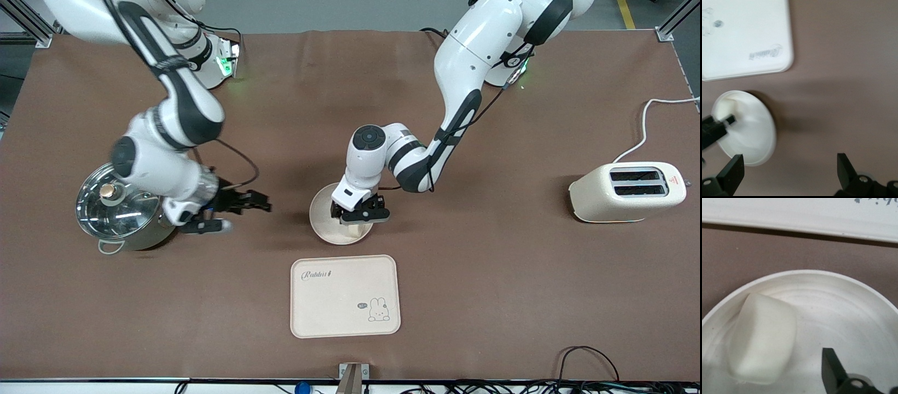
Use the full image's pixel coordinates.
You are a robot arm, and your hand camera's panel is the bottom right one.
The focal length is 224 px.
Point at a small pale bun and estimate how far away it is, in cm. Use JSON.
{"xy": [762, 339], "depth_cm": 13.9}
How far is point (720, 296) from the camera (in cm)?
18.3
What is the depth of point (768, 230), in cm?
19.2
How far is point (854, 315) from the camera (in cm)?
18.7
